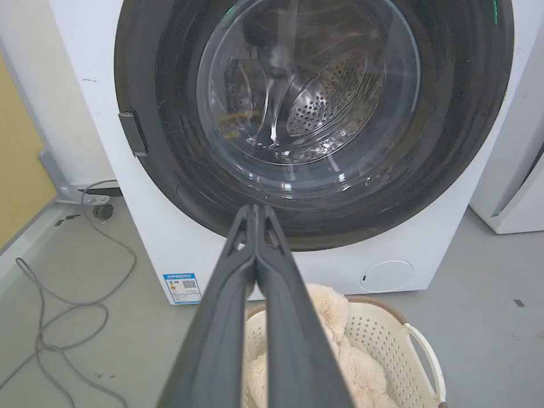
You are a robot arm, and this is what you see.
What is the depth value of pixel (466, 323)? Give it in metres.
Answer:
0.617 m
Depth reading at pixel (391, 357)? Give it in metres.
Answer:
0.475 m
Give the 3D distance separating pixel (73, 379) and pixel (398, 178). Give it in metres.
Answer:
0.749 m
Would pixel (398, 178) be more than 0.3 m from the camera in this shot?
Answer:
yes
